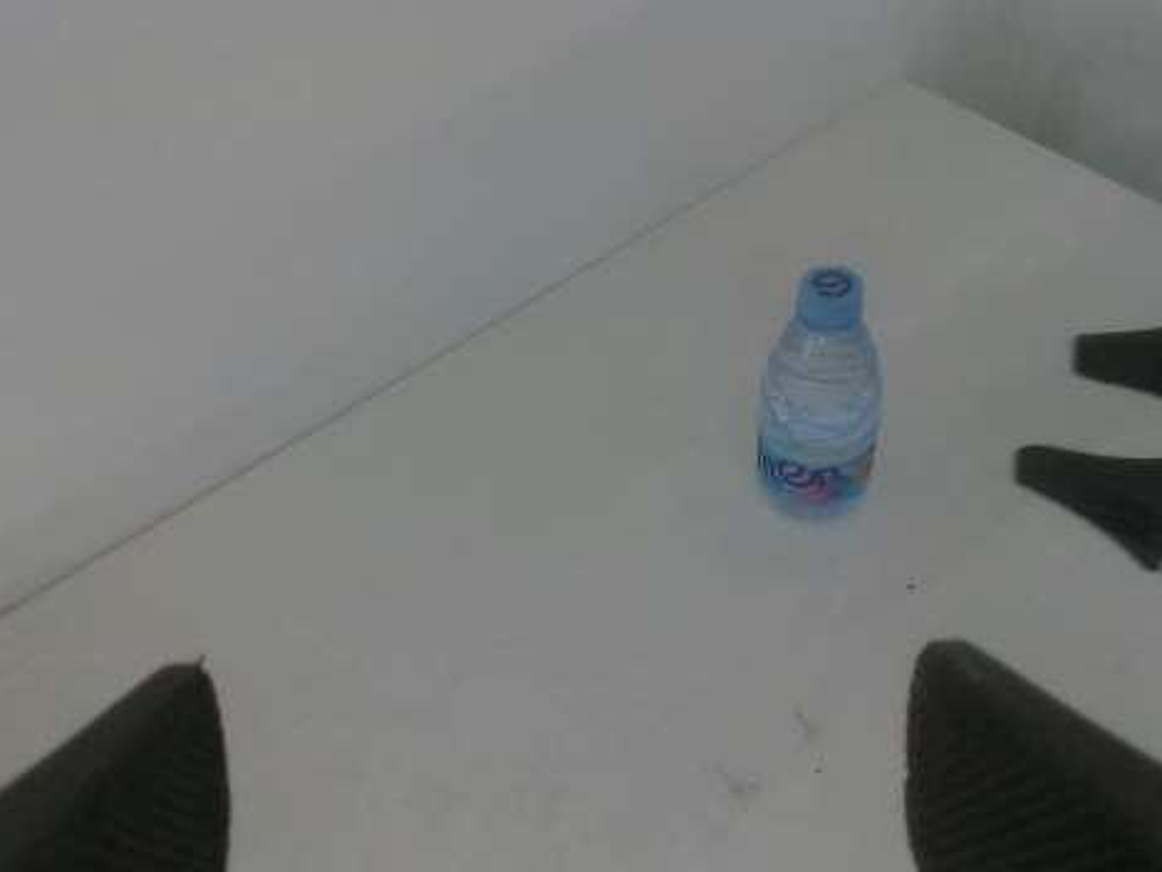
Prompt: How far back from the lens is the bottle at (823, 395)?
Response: 0.565 m

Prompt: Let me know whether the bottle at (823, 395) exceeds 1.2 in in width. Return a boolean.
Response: true

